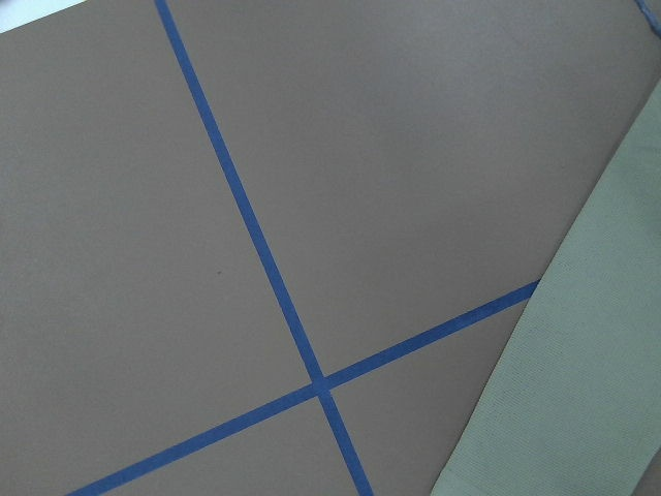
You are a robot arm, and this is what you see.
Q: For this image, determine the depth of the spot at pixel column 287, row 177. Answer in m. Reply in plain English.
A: From where the picture was taken, the spot at pixel column 287, row 177 is about 0.401 m away.
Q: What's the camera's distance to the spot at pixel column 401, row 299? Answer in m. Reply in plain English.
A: The distance from the camera to the spot at pixel column 401, row 299 is 0.379 m.
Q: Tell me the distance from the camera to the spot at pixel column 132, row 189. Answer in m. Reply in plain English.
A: Measured from the camera, the spot at pixel column 132, row 189 is 0.399 m away.
